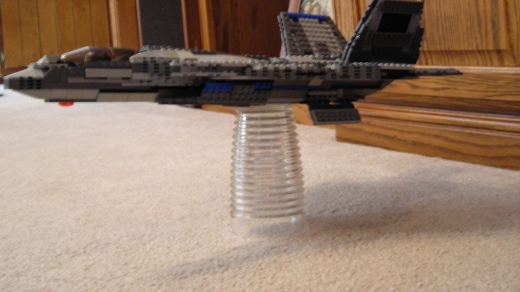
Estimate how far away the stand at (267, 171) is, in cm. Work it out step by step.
Edge pixels: (267, 105), (267, 236)
Real size ≈ 14.0 cm
Apparent size = 236 - 105 = 131 px
Focal length ≈ 780 px
Depth = focal length · real size / apparent size = 780 · 14.0 / 131 = 83.4 cm
